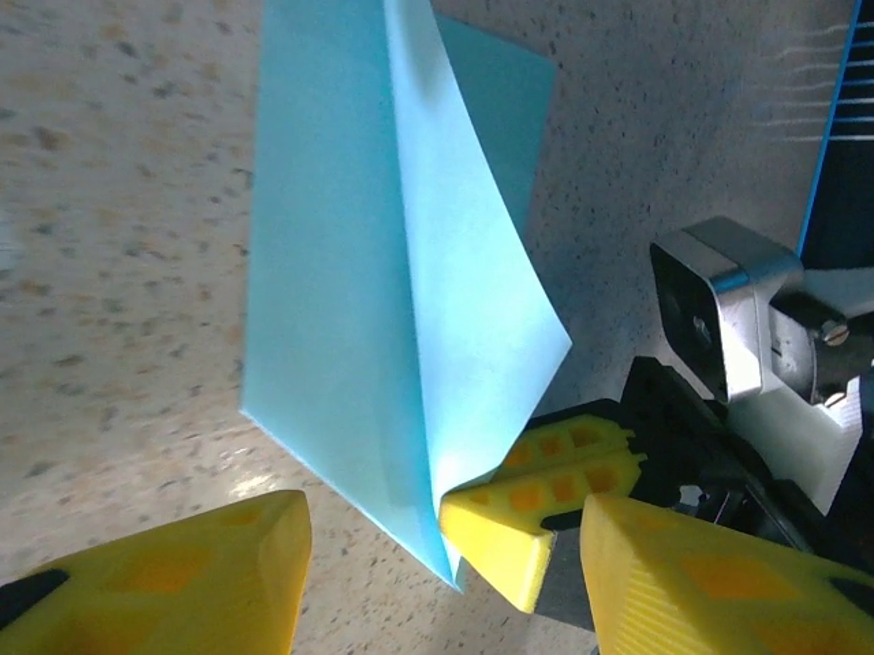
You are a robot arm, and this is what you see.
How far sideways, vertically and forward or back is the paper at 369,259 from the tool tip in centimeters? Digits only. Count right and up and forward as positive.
[-2.0, 2.4, 6.6]

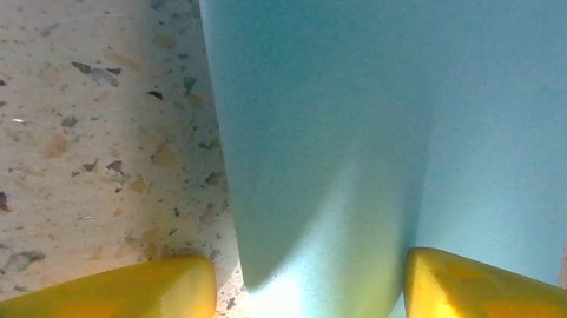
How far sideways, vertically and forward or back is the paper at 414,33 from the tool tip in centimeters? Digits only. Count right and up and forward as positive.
[2.0, 4.6, 1.2]

